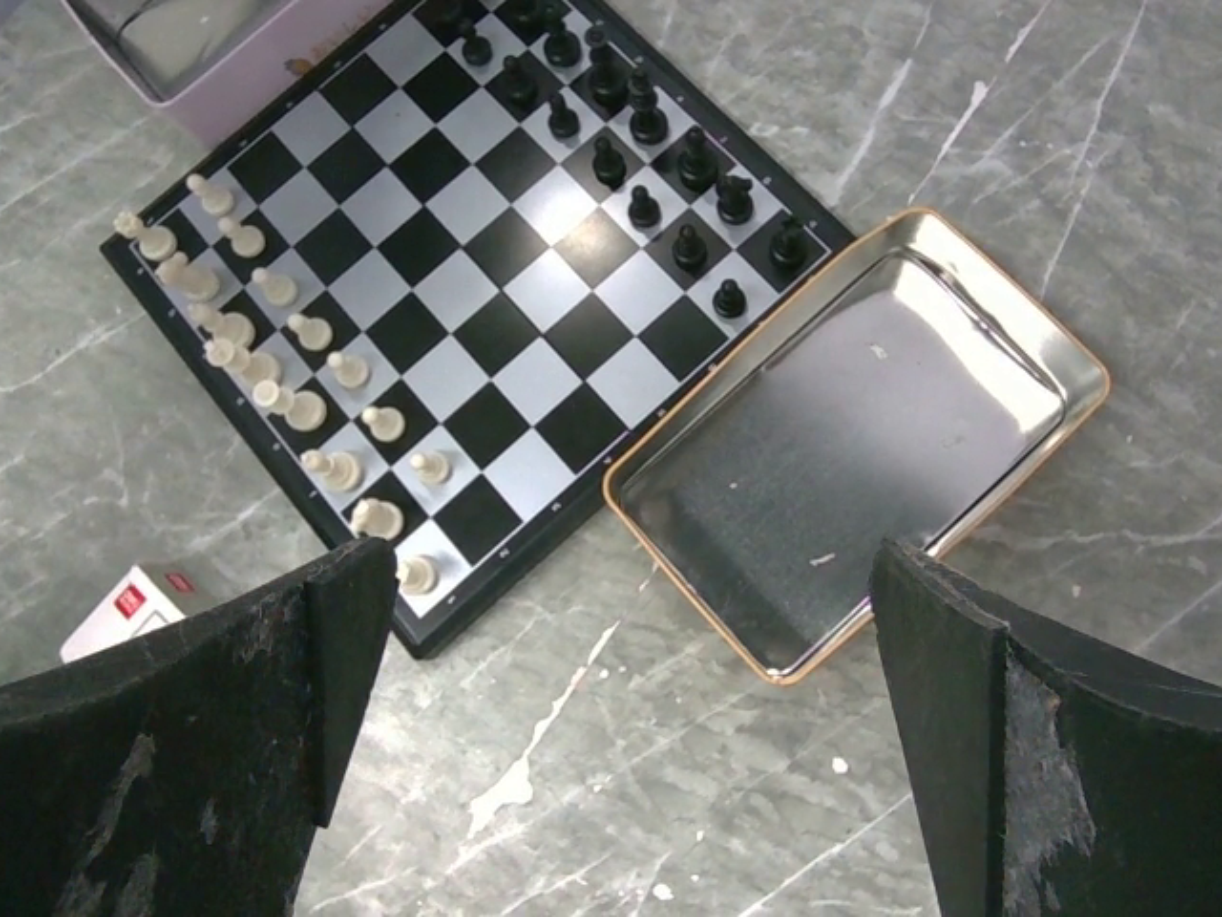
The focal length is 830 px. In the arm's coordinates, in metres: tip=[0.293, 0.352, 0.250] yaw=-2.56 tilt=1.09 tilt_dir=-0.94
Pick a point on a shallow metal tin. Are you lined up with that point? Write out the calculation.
Shallow metal tin: pixel (907, 386)
Where the gripper would land if it went straight down: (695, 606)
Error right in the image ≈ 0.099 m
Error up in the image ≈ 0.102 m
Image right, in the arm's axes = (cos(yaw), sin(yaw)) = (cos(-2.56), sin(-2.56)) = (-0.836, -0.549)
Image up, in the arm's axes = (-sin(yaw), cos(yaw)) = (0.549, -0.836)
Move = error right × image right + error up × image up = 0.099 × (-0.836, -0.549) + 0.102 × (0.549, -0.836) = (-0.027, -0.140) m
New position = tip + move = (0.293, 0.352) + (-0.027, -0.140) = (0.266, 0.212) m
Length of the move = √((-0.027)² + (-0.140)²) = 0.143 m
Lined up (within 0.02 m)? 0.143 ≥ 0.02, so no
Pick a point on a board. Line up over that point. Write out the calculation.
Board: pixel (520, 310)
Where the gripper would land if it went straight down: (695, 606)
Error right in the image ≈ -0.084 m
Error up in the image ≈ 0.141 m
Image right, in the arm's axes = (cos(yaw), sin(yaw)) = (cos(-2.56), sin(-2.56)) = (-0.836, -0.549)
Image up, in the arm's axes = (-sin(yaw), cos(yaw)) = (0.549, -0.836)
Move = error right × image right + error up × image up = -0.084 × (-0.836, -0.549) + 0.141 × (0.549, -0.836) = (0.148, -0.072) m
New position = tip + move = (0.293, 0.352) + (0.148, -0.072) = (0.441, 0.280) m
Length of the move = √(0.148² + (-0.072)²) = 0.165 m
Lined up to begin with (within 0.02 m)? 0.165 ≥ 0.02, so no
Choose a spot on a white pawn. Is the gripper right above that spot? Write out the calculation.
White pawn: pixel (155, 239)
Where the gripper would land if it went straight down: (695, 606)
Error right in the image ≈ -0.276 m
Error up in the image ≈ 0.185 m
Image right, in the arm's axes = (cos(yaw), sin(yaw)) = (cos(-2.56), sin(-2.56)) = (-0.836, -0.549)
Image up, in the arm's axes = (-sin(yaw), cos(yaw)) = (0.549, -0.836)
Move = error right × image right + error up × image up = -0.276 × (-0.836, -0.549) + 0.185 × (0.549, -0.836) = (0.332, -0.003) m
New position = tip + move = (0.293, 0.352) + (0.332, -0.003) = (0.625, 0.349) m
Length of the move = √(0.332² + (-0.003)²) = 0.332 m
Lined up (within 0.02 m)? 0.332 ≥ 0.02, so no
